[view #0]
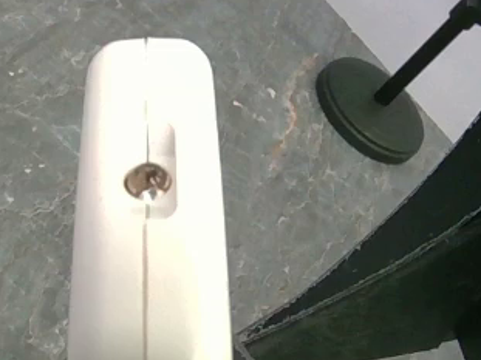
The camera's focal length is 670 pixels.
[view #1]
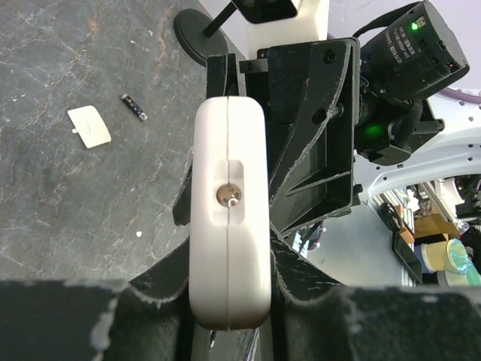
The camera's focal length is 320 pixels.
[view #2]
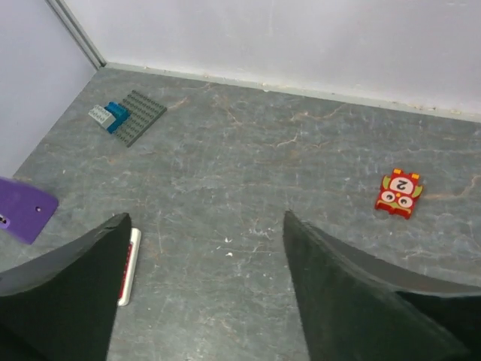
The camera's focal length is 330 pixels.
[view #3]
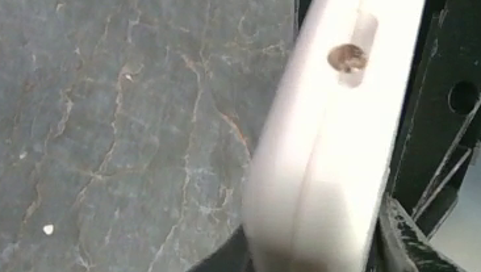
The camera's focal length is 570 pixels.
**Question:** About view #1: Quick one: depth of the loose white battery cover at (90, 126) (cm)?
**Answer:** approx. 38.3 centimetres

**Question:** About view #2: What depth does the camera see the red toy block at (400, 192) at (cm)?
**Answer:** approx. 50.1 centimetres

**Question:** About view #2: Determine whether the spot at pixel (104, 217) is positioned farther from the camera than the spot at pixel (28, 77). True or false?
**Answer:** false

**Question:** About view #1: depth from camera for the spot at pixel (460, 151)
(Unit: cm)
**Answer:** approx. 43.0 centimetres

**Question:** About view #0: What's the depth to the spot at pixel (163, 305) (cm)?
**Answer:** approx. 6.7 centimetres

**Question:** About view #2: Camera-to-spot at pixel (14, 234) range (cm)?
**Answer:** approx. 59.5 centimetres

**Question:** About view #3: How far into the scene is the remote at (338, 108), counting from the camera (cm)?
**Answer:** approx. 7.4 centimetres

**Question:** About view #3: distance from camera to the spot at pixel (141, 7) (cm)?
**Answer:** approx. 56.1 centimetres

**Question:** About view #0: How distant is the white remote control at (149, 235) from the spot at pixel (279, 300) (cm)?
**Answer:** approx. 39.2 centimetres

